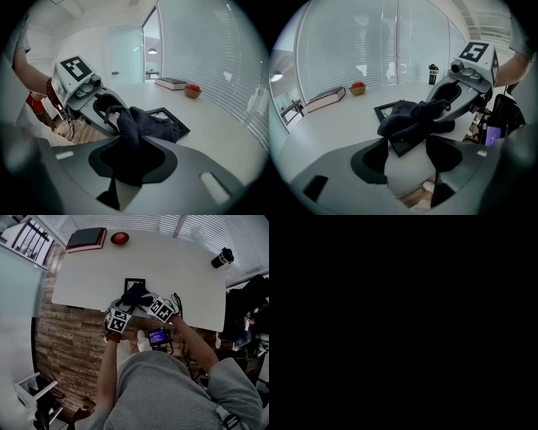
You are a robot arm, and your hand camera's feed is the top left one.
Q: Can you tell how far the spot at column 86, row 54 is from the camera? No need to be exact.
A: That's 121 cm.
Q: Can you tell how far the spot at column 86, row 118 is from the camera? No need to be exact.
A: That's 10 cm.
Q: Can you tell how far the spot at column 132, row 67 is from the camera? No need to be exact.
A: That's 169 cm.
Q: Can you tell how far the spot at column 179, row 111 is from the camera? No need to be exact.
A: That's 21 cm.
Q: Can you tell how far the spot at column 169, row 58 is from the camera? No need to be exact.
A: That's 68 cm.
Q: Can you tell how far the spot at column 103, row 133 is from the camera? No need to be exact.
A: That's 12 cm.
